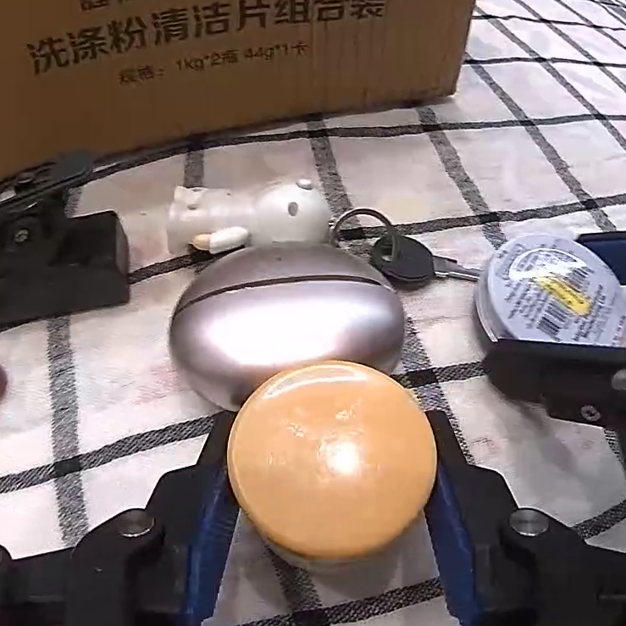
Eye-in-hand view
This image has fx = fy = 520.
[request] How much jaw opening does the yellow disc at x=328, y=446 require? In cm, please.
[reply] Approx. 3.8 cm.
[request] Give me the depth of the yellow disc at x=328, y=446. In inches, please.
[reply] Approx. 3.7 in.
